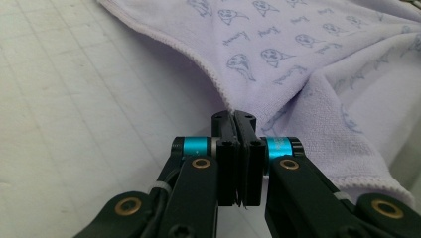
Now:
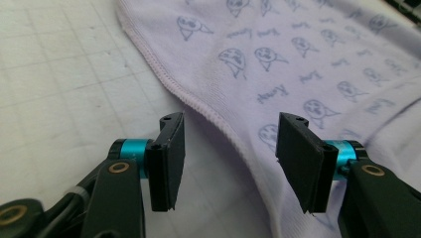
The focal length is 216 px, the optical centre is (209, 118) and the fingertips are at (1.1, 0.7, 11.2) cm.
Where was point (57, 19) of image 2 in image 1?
[40, 0]
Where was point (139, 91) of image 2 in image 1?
[117, 53]
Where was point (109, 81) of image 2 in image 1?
[90, 47]
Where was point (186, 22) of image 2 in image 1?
out of view
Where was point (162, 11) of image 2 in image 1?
out of view
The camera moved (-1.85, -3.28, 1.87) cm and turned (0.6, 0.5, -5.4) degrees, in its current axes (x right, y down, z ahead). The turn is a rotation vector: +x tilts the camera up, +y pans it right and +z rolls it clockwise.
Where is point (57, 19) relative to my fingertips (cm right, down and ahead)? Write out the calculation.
In image 1: (40, 0)
Lens distortion: small
Without the rotation = (40, 0) rotated by (-0.6, -0.5, 5.4) degrees = (50, -13)
Shift in y = -13 - 19 = -32 px
Pixels from centre = -13 - 118 = -131 px
Depth = (focal length * move down - pixels from centre * move ahead) / shift = (216 * (-3.28) - (-131) * 1.87) / (-32) = (-708.48 - (-244.97)) / (-32) = -463.51 / (-32) = 14.5 cm
Right of the camera ~ -10.4 cm
Down from the camera ~ -6.7 cm
From the fingertips = (right, down, depth) - fingertips = (-10.4, -6.7, 14.5) - (1.1, 0.7, 11.2) = (-11.5, -7.4, 3.3) cm
Would the fingertips close on that exact spot? no
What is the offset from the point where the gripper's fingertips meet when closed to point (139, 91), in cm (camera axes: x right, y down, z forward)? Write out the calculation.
In image 1: (117, 53)
Lens distortion: small
Without the rotation = (117, 53) rotated by (-0.6, -0.5, 5.4) degrees = (122, 47)
Shift in y = 47 - 91 = -44 px
Pixels from centre = 47 - 118 = -71 px
Depth = (focal length * move down - pixels from centre * move ahead) / shift = (216 * (-3.28) - (-71) * 1.87) / (-44) = (-708.48 - (-132.77)) / (-44) = -575.71 / (-44) = 13.1 cm
Right of the camera = (x - centre x) * depth / focal length = (139 - 209) * 13.1 / 216 = -4.2 cm
Down from the camera = (y - centre y) * depth / focal length = (91 - 118) * 13.1 / 216 = -1.6 cm
From the fingertips = (right, down, depth) - fingertips = (-4.2, -1.6, 13.1) - (1.1, 0.7, 11.2) = (-5.3, -2.3, 1.9) cm
Would the fingertips close on that exact spot? no
